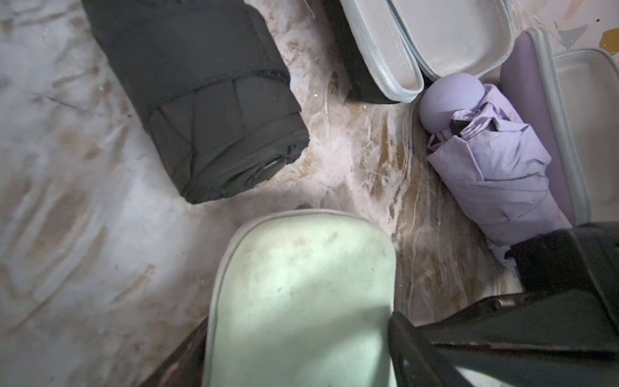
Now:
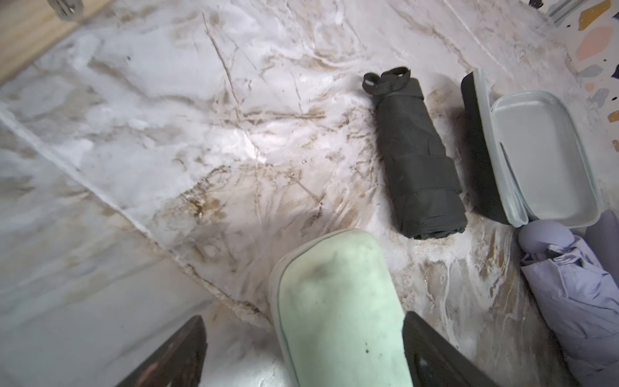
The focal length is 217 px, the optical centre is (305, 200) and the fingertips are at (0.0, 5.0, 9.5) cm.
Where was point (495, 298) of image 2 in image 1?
[398, 217]
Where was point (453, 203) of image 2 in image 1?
[254, 106]
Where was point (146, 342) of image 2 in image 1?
out of view
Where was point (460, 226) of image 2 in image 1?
[284, 146]
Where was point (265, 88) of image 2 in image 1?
out of view
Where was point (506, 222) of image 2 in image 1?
[387, 99]
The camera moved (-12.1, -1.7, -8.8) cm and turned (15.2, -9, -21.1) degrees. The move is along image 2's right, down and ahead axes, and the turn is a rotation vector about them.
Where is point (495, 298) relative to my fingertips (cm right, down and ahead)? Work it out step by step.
Same point in image 1: (398, 217)
Lens distortion: small
Corrected for the turn = (398, 217) rotated by (-15.2, 9, 21.1) degrees = (425, 327)
Shift in x = 425 - 495 = -70 px
Pixels from centre = 425 - 305 = 120 px
Depth = (focal length · move right - pixels from centre · move ahead) / shift = (217 · (-12.1) - 120 · (-8.8)) / (-70) = (-2625.7 - (-1056)) / (-70) = -1569.7 / (-70) = 22.4 cm
Right of the camera ≈ 19.7 cm
Down from the camera ≈ 9.4 cm
Offset = (right, down, depth) - fingertips = (19.7, 9.4, 22.4) - (0.0, 5.0, 9.5) = (19.7, 4.4, 12.9) cm
Between the fingers? no
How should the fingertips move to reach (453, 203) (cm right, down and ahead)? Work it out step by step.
Same point in image 1: (254, 106)
Lens distortion: small
Corrected for the turn = (254, 106) rotated by (-15.2, 9, 21.1) degrees = (315, 164)
Shift in x = 315 - 453 = -138 px
Pixels from centre = 315 - 305 = 10 px
Depth = (focal length · move right - pixels from centre · move ahead) / shift = (217 · (-12.1) - 10 · (-8.8)) / (-138) = (-2625.7 - (-88)) / (-138) = -2537.7 / (-138) = 18.4 cm
Right of the camera = (x - centre x) · depth / focal length = (453 - 305) · 18.4 / 217 = 12.5 cm
Down from the camera = (y - centre y) · depth / focal length = (203 - 200) · 18.4 / 217 = 0.3 cm
Offset = (right, down, depth) - fingertips = (12.5, 0.3, 18.4) - (0.0, 5.0, 9.5) = (12.5, -4.7, 8.9) cm
Between the fingers? no
